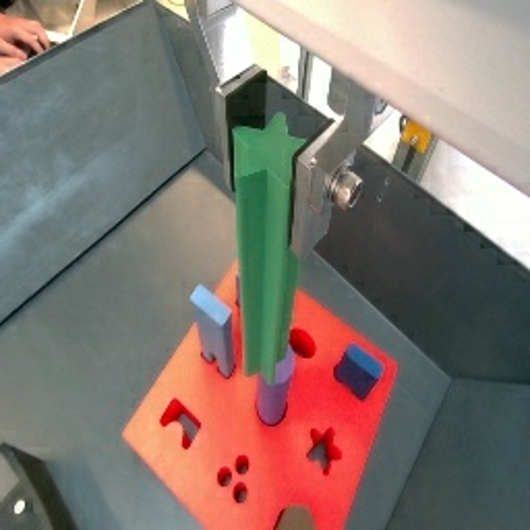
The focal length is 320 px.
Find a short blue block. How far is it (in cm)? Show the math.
Location: (357, 369)
Endpoints: (346, 386), (370, 354)
Size in the image = sqrt((370 - 346)^2 + (386 - 354)^2) = 40 px
Real size: about 4.6 cm
Distance = focal length * real size / size in the image = 320 * 4.6 / 40 = 36.8 cm
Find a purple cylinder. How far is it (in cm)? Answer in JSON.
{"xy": [272, 404], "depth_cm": 31.3}
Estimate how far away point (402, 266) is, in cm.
41.9
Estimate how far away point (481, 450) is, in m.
0.35
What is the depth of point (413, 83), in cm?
6.8
